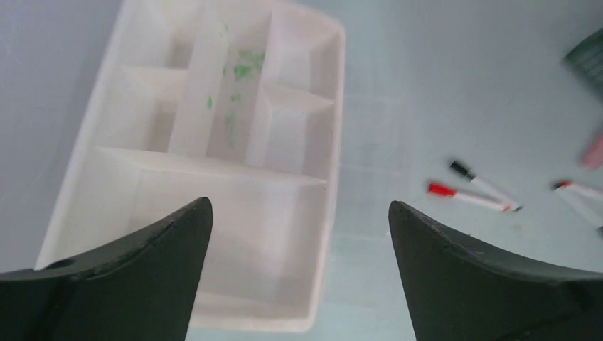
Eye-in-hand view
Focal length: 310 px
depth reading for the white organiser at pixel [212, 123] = 25.1 centimetres.
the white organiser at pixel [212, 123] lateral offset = Left by 7.3 centimetres.
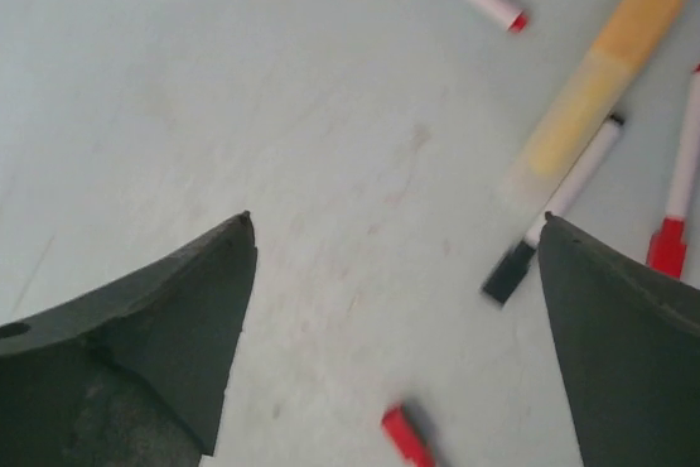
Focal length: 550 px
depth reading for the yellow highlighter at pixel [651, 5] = 23.7 centimetres.
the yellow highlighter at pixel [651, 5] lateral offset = Right by 11.2 centimetres.
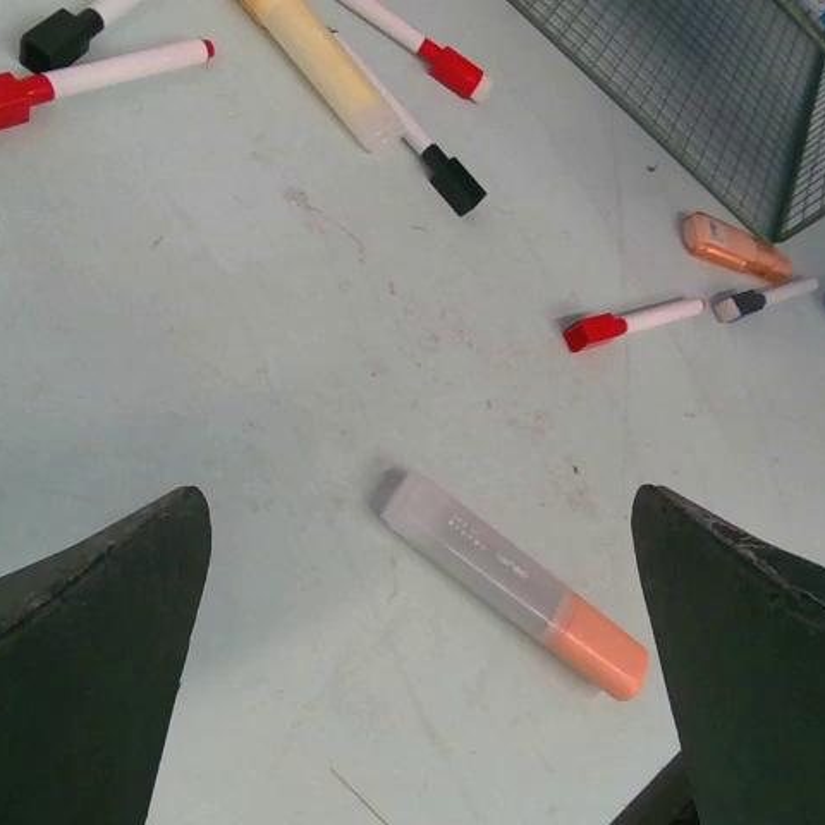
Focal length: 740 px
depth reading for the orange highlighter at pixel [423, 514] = 26.3 centimetres.
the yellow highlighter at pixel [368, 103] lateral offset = Left by 2.2 centimetres.
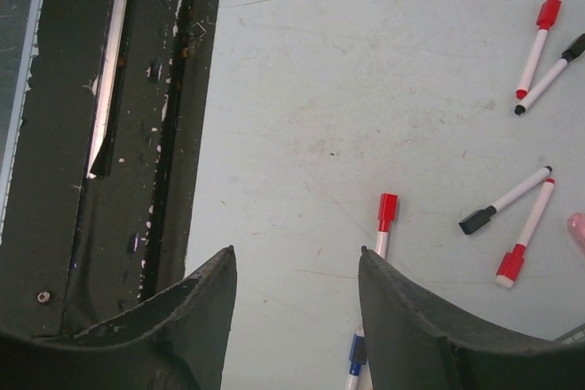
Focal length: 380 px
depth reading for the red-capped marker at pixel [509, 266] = 34.0 centimetres.
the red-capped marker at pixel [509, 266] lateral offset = Right by 18.9 centimetres.
